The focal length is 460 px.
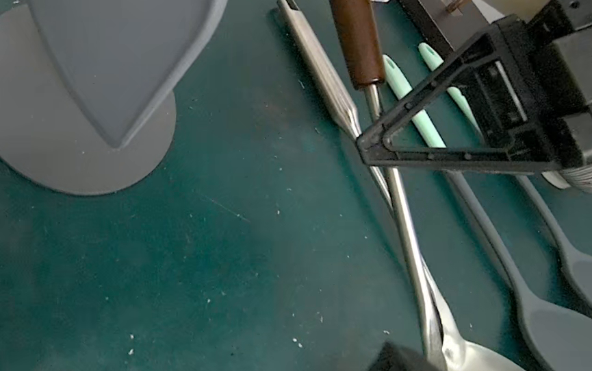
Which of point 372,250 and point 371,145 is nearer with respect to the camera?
point 371,145

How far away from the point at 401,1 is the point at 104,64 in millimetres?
487

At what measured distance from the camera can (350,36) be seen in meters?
0.275

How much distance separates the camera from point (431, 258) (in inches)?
16.37

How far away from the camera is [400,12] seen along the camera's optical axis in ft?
1.863

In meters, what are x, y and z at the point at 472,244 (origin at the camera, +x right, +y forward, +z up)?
(0.136, 0.455, -0.041)

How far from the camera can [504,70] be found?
0.778 ft

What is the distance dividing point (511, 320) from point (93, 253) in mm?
338

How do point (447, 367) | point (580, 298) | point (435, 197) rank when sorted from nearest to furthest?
point (447, 367) < point (435, 197) < point (580, 298)

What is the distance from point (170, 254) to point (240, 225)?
56 millimetres

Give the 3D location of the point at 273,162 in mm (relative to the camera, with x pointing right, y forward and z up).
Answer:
(-18, 351, 16)

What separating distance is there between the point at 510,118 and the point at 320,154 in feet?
0.529

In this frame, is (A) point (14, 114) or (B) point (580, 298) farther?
(B) point (580, 298)

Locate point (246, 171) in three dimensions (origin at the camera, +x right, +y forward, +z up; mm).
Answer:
(-36, 332, 10)

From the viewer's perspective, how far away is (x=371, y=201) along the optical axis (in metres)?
0.401

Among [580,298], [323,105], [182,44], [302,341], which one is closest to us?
[182,44]

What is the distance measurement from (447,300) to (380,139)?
186mm

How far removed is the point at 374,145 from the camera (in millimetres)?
263

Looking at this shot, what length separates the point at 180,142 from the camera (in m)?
0.305

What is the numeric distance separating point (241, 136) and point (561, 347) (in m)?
0.275

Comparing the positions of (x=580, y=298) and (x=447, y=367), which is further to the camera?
(x=580, y=298)

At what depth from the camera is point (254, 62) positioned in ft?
1.260

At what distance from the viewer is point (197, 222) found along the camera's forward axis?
0.952ft
